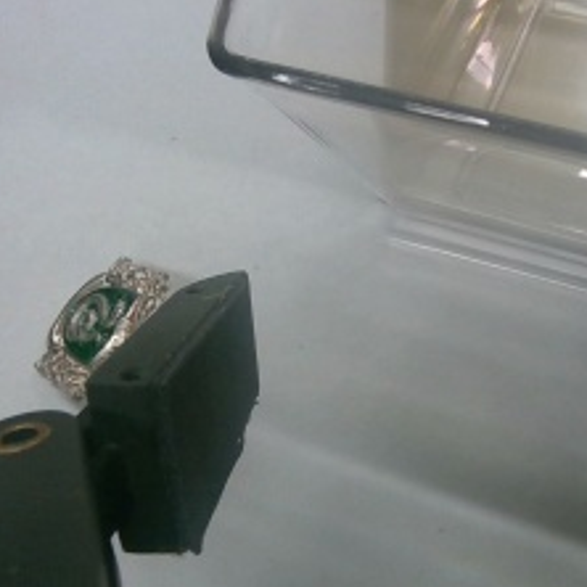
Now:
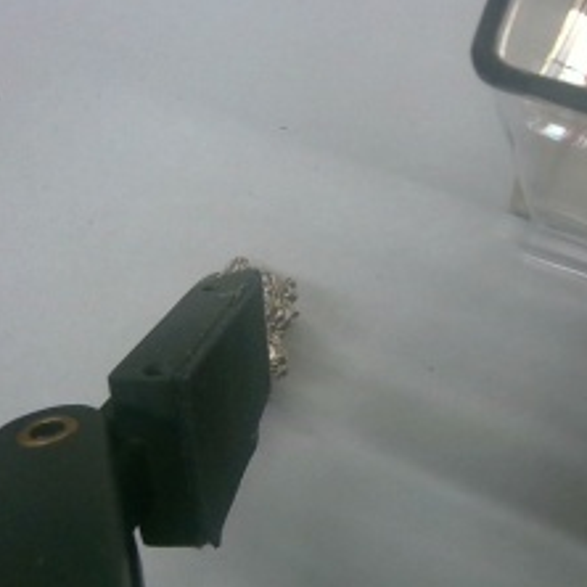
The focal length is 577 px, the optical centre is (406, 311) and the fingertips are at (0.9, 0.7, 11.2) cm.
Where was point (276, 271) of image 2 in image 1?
[161, 268]
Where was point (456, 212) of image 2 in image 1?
[327, 204]
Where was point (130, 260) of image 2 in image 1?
[26, 269]
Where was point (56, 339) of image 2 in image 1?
out of view
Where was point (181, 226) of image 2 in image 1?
[74, 234]
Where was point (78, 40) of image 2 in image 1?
out of view
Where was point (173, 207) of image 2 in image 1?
[67, 218]
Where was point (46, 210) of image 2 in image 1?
out of view
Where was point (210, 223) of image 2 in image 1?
[101, 230]
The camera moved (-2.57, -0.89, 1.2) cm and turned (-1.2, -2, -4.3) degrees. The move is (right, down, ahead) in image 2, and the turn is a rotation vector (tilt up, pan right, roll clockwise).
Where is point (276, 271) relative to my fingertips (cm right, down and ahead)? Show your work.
In image 1: (161, 268)
Lens distortion: small
With the camera's turn undone = (161, 268) rotated by (1.2, 2, 4.3) degrees = (188, 239)
Parallax in x = 188 - 276 = -88 px
Pixels from centre = 188 - 406 = -218 px
Depth = (focal length * move right - pixels from centre * move ahead) / parallax = (577 * (-2.57) - (-218) * 1.2) / (-88) = (-1482.89 - (-261.6)) / (-88) = -1221.29 / (-88) = 13.9 cm
Right of the camera = (x - centre x) * depth / focal length = (276 - 406) * 13.9 / 577 = -3.1 cm
Down from the camera = (y - centre y) * depth / focal length = (271 - 311) * 13.9 / 577 = -1.0 cm
From the fingertips = (right, down, depth) - fingertips = (-3.1, -1.0, 13.9) - (0.9, 0.7, 11.2) = (-4.0, -1.7, 2.7) cm
If I closed now, would that point be between the fingertips? no
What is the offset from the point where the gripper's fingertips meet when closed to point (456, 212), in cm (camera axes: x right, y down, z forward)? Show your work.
In image 1: (327, 204)
Lens distortion: small
With the camera's turn undone = (327, 204) rotated by (1.2, 2, 4.3) degrees = (356, 187)
Parallax in x = 356 - 456 = -100 px
Pixels from centre = 356 - 406 = -50 px
Depth = (focal length * move right - pixels from centre * move ahead) / parallax = (577 * (-2.57) - (-50) * 1.2) / (-100) = (-1482.89 - (-60)) / (-100) = -1422.89 / (-100) = 14.2 cm
Right of the camera = (x - centre x) * depth / focal length = (456 - 406) * 14.2 / 577 = 1.2 cm
Down from the camera = (y - centre y) * depth / focal length = (212 - 311) * 14.2 / 577 = -2.4 cm
From the fingertips = (right, down, depth) - fingertips = (1.2, -2.4, 14.2) - (0.9, 0.7, 11.2) = (0.3, -3.1, 3.0) cm
If I closed now, would that point be between the fingertips? no
